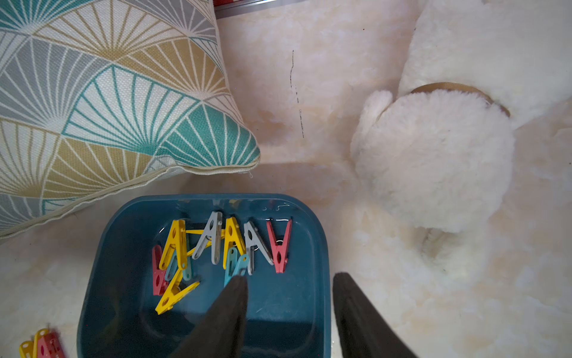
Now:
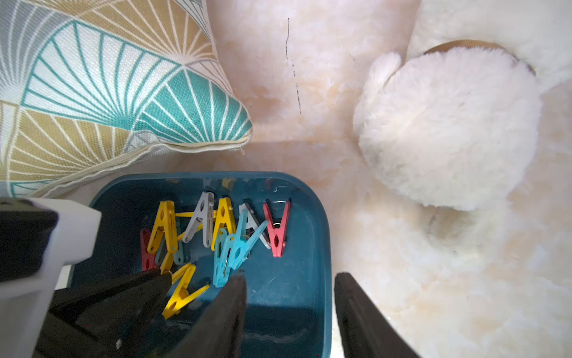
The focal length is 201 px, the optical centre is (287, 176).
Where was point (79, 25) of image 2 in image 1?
[116, 68]
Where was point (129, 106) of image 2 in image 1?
[154, 136]
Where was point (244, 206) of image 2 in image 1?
[249, 224]
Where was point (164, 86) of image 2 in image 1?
[185, 119]
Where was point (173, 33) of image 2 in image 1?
[193, 72]
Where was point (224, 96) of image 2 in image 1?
[236, 127]
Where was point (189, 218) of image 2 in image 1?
[198, 236]
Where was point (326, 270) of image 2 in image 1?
[325, 286]
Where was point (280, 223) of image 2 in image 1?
[282, 240]
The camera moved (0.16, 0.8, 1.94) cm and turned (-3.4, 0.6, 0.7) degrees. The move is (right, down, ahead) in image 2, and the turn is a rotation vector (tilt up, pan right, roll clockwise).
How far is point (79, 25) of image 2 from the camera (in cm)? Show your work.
Match in image 1: (116, 68)
Lens distortion: small, but non-square pixels can throw off triangulation
Depth by eye ≈ 14.2 cm
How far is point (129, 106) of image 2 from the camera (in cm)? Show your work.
Match in image 1: (154, 136)
Lens distortion: small
Without the rotation = (154, 136) rotated by (3.4, -0.6, -0.7) degrees = (149, 125)
Disparity in x = 149 - 129 = 20 px
Pixels from centre = 149 - 287 = -138 px
Depth = (focal length · move right - pixels from centre · move ahead) / disparity = (201 · 0.16 - (-138) · 1.94) / 20 = (32.16 - (-267.72)) / 20 = 299.88 / 20 = 15.0 cm
